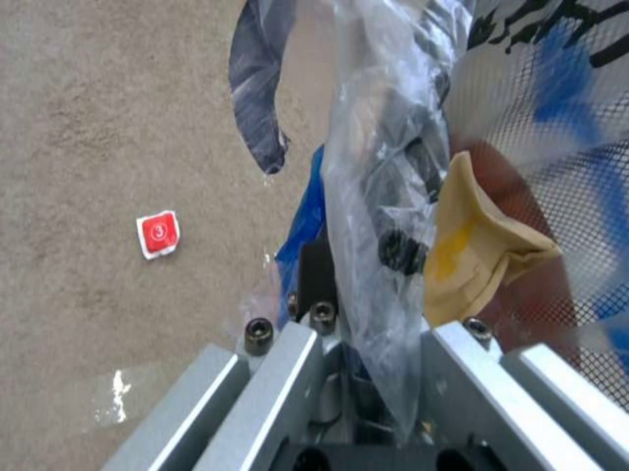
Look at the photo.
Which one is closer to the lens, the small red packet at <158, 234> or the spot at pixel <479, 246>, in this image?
The spot at pixel <479, 246>.

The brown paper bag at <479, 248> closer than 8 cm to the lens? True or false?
False.

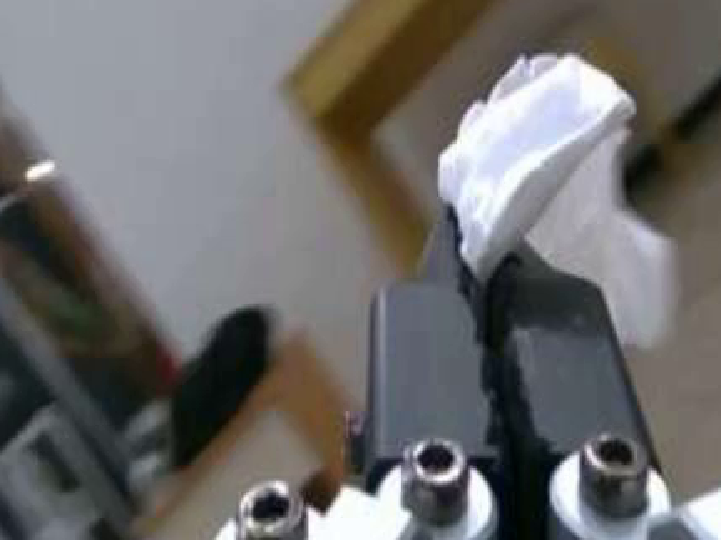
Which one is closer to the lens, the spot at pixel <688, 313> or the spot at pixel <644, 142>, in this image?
The spot at pixel <688, 313>.

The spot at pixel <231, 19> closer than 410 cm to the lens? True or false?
True.

